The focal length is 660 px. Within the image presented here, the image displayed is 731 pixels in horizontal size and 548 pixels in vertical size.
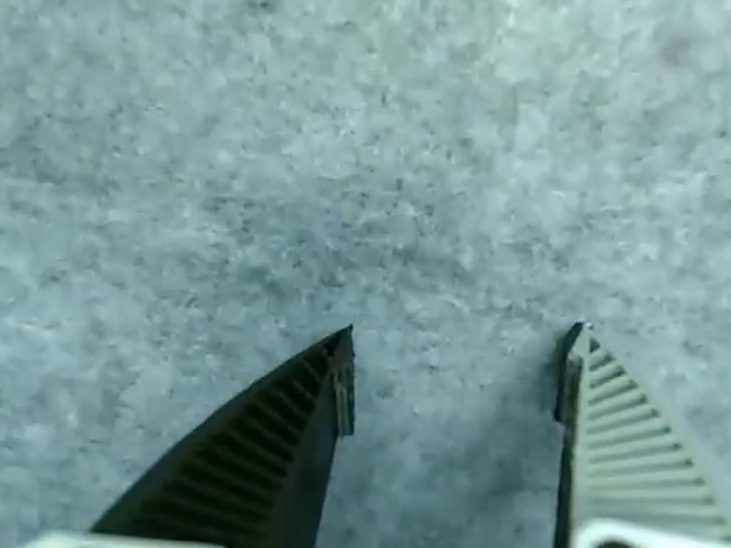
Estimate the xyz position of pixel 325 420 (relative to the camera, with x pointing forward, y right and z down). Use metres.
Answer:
(0.110, -0.007, 0.024)

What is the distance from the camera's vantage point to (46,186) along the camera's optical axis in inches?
4.40

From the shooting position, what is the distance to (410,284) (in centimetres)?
11.4

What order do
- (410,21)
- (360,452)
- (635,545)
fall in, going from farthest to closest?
(360,452)
(410,21)
(635,545)

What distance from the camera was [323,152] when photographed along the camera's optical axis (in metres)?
0.11

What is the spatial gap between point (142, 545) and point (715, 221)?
9.7 cm

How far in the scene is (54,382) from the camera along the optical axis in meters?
0.13

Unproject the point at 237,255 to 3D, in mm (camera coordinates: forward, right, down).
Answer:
(114, -22, -3)

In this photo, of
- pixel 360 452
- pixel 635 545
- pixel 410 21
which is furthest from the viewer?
pixel 360 452

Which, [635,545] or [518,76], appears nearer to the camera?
[635,545]

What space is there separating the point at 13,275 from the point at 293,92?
2.33 inches

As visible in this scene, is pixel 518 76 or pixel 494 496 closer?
pixel 518 76

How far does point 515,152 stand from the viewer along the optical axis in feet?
0.34

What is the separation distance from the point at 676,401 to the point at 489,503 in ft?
0.13

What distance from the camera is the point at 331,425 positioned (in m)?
0.11

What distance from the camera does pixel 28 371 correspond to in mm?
125

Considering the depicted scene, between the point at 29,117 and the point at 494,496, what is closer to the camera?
the point at 29,117

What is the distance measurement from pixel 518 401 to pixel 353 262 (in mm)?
41

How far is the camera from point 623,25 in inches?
3.84

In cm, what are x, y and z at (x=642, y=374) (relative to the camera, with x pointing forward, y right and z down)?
(11.8, 5.0, 1.8)

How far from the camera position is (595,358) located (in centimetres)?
10.9
